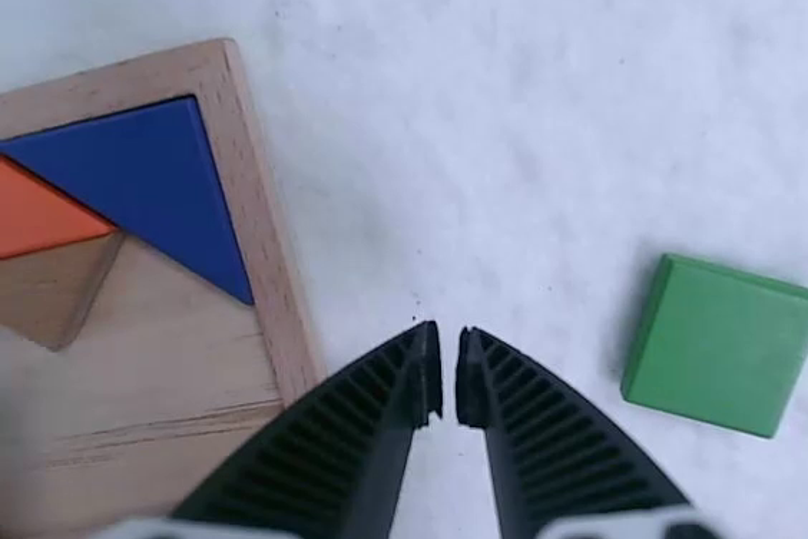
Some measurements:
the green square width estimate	0.037 meters
